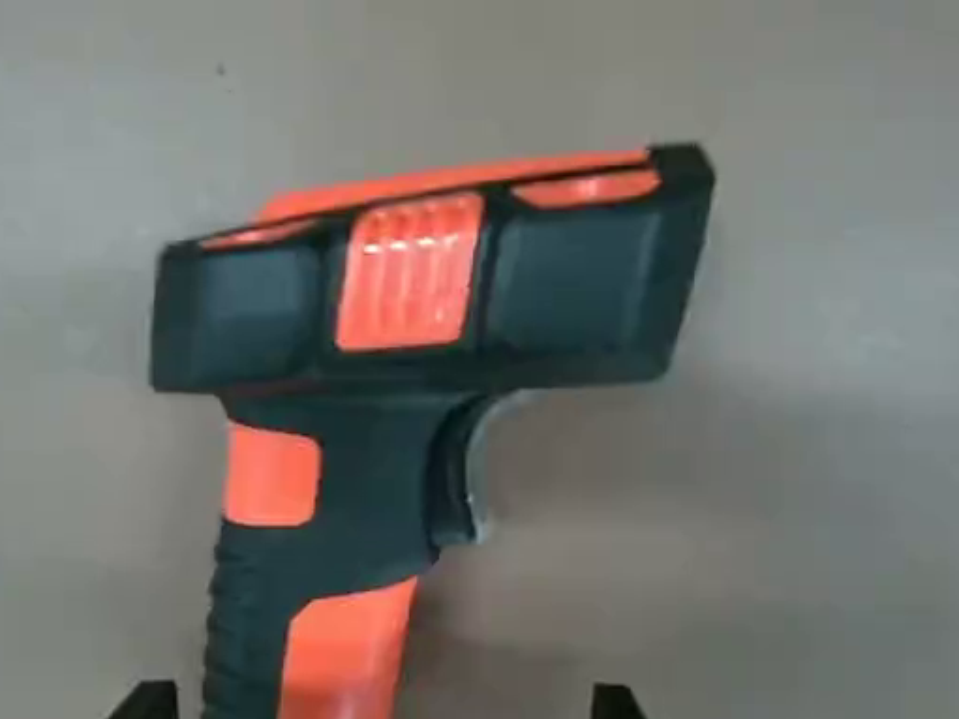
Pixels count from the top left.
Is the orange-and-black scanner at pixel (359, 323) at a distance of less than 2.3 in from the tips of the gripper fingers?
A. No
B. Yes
A.
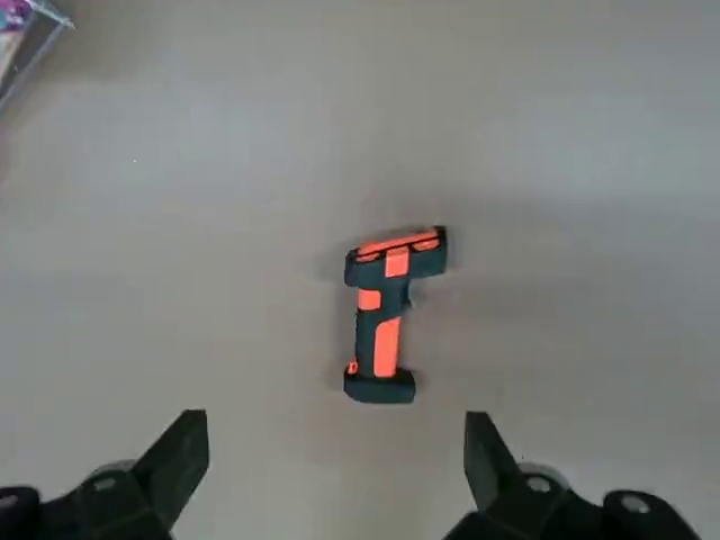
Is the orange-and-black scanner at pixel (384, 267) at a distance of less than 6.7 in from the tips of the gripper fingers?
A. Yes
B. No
B.
